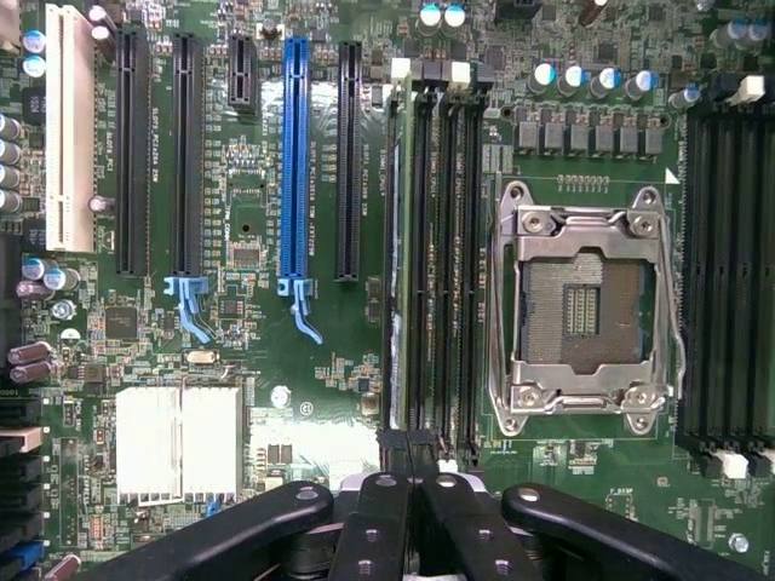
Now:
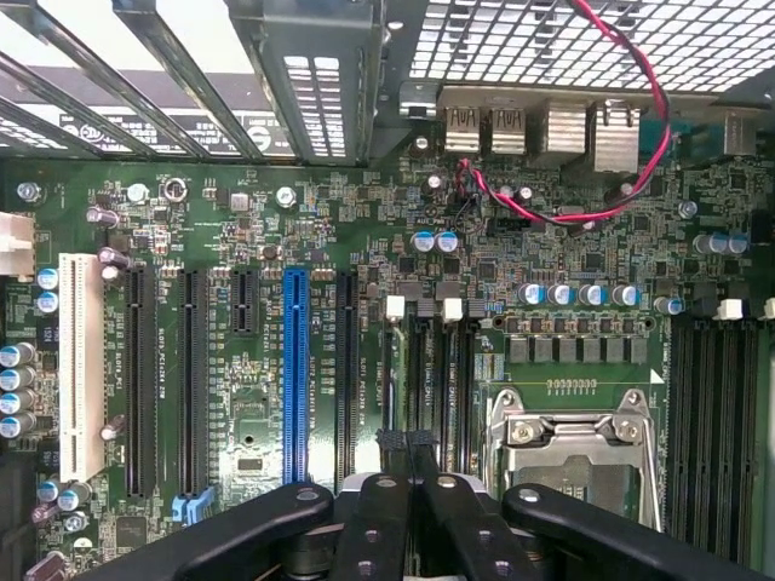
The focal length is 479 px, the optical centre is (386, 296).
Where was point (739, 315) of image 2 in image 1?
[761, 92]
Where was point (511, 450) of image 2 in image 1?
[521, 239]
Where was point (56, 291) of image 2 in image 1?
[43, 54]
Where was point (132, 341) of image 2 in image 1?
[124, 109]
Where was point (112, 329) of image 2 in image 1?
[103, 108]
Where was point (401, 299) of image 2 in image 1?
[406, 63]
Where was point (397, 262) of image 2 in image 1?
[402, 45]
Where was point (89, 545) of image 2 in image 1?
[76, 337]
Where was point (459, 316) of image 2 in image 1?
[467, 81]
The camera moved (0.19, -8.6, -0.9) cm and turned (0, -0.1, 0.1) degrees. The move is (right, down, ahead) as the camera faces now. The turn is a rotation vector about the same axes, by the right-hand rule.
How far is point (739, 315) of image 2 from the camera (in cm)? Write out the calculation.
Same point in image 1: (761, 92)
Lens distortion: small
Without the rotation = (761, 92) rotated by (0, 0.1, -0.1) degrees = (762, 91)
Shift in y = 91 − 315 = -224 px
Pixels from centre = 91 − 296 = -205 px
Depth = (focal length × move down − pixels from centre × move ahead) ÷ shift = (479 × (-8.6) − (-205) × (-0.9)) ÷ (-224) = (-4119.4 − 184.5) ÷ (-224) = -4303.9 ÷ (-224) = 19.2 cm
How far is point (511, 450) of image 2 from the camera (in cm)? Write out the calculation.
Same point in image 1: (521, 239)
Lens distortion: small
Without the rotation = (521, 239) rotated by (0, 0.1, -0.1) degrees = (522, 239)
Shift in y = 239 − 450 = -211 px
Pixels from centre = 239 − 296 = -57 px
Depth = (focal length × move down − pixels from centre × move ahead) ÷ shift = (479 × (-8.6) − (-57) × (-0.9)) ÷ (-211) = (-4119.4 − 51.3) ÷ (-211) = -4170.7 ÷ (-211) = 19.8 cm
